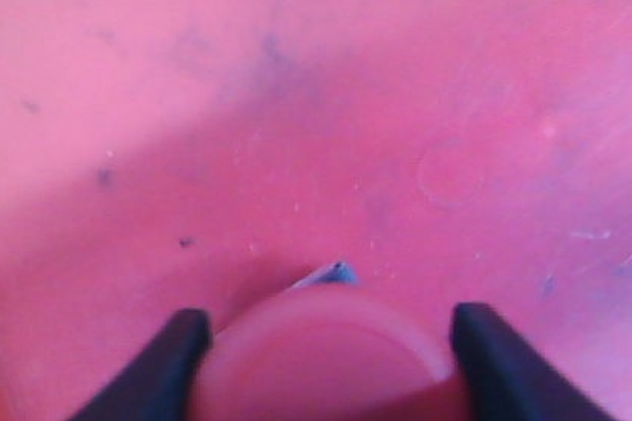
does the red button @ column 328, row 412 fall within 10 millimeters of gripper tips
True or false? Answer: False.
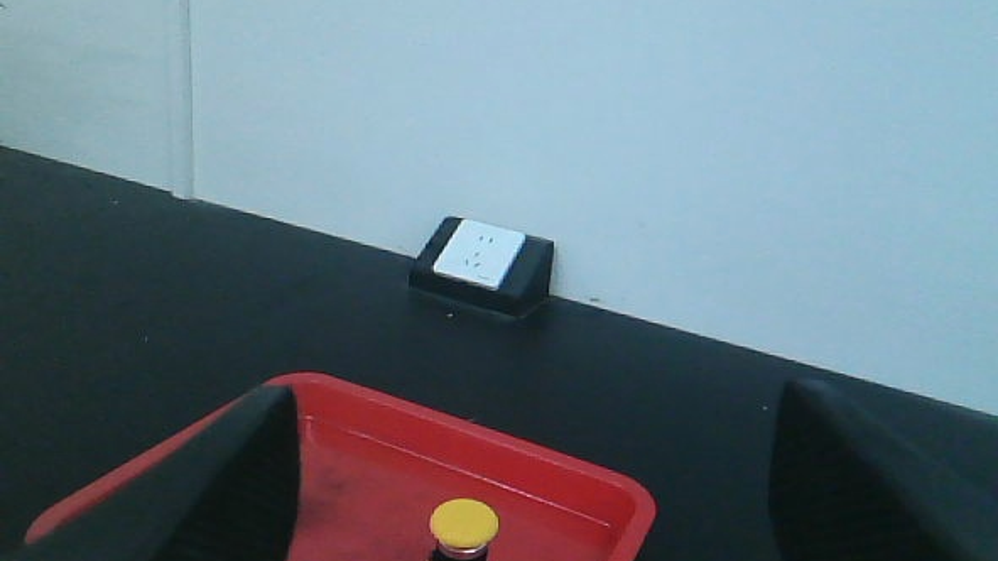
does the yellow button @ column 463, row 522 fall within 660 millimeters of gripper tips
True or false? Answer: True.
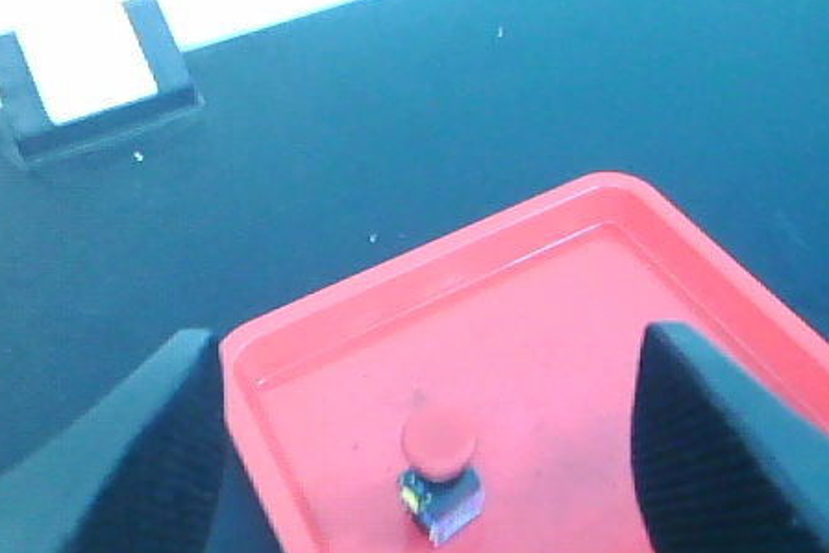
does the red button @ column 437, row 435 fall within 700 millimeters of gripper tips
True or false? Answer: True.
